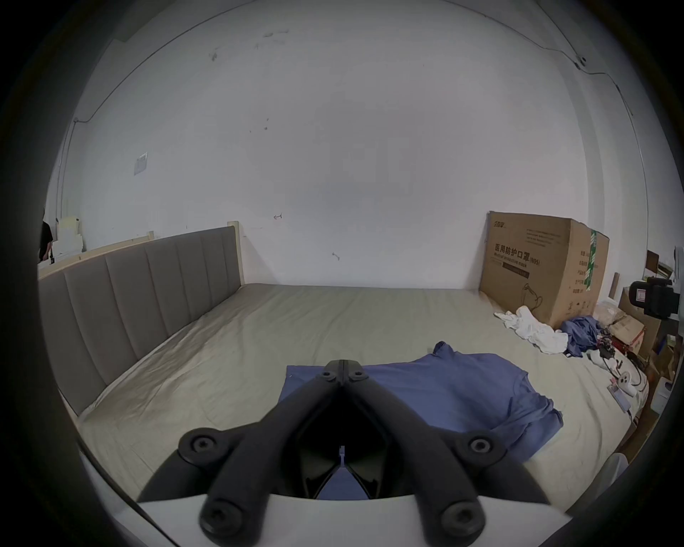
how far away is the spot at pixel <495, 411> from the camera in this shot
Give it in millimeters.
310

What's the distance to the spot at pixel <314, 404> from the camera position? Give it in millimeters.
69

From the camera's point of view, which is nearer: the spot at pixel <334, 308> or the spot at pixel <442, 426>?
spot at pixel <442, 426>

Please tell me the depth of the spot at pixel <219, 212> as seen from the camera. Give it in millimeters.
1092

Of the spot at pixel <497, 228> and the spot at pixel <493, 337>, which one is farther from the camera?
spot at pixel <497, 228>

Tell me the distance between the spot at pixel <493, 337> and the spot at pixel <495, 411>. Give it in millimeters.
370

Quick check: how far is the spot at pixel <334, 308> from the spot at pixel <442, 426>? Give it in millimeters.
632

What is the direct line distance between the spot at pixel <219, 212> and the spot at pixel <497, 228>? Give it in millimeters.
1686

